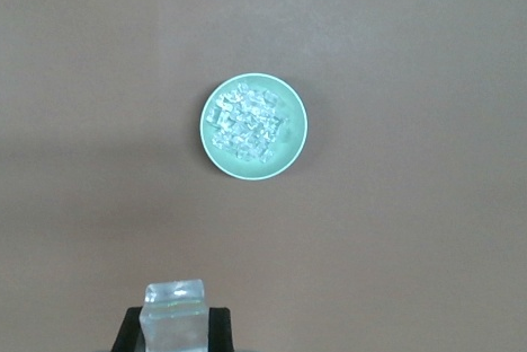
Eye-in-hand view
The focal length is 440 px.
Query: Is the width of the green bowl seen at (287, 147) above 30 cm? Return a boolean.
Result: False
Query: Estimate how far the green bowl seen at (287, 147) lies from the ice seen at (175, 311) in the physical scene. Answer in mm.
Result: Looks like 448 mm.
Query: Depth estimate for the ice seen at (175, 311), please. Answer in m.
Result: It's about 0.145 m away.
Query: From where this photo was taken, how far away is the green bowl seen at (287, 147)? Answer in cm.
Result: It's about 57.0 cm away.
